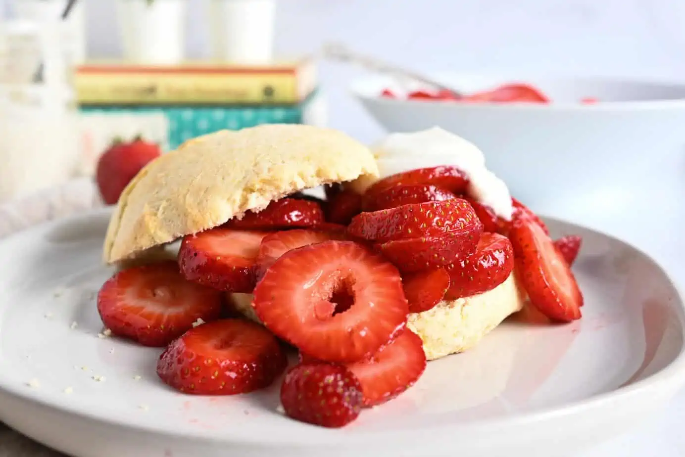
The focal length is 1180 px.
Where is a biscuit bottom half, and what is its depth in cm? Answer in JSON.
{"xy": [447, 317], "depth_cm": 29.9}
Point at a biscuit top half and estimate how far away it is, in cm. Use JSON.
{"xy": [228, 182], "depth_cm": 30.4}
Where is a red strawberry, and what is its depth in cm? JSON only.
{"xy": [320, 293], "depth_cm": 27.8}
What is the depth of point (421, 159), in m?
0.32
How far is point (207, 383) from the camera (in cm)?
27.0
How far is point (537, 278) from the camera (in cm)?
31.5
